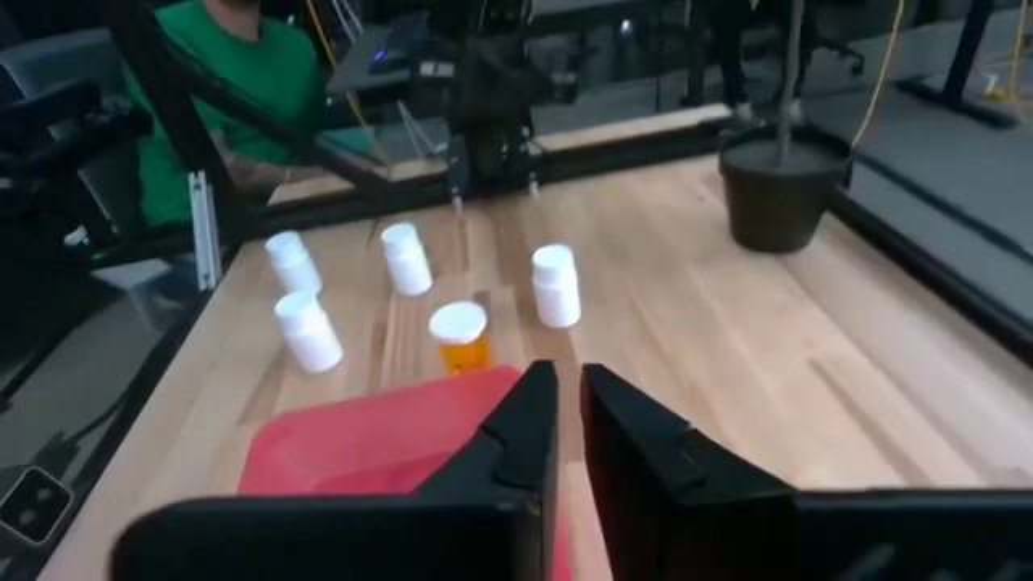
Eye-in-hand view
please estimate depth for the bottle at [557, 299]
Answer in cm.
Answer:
About 47.2 centimetres from the camera.
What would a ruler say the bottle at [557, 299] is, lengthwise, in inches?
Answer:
close to 3.0 inches
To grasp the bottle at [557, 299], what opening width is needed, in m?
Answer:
Somewhere near 0.038 metres.
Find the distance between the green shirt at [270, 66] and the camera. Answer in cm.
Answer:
Maybe 146.2 centimetres.
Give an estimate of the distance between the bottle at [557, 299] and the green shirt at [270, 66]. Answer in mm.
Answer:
Close to 1403 millimetres.
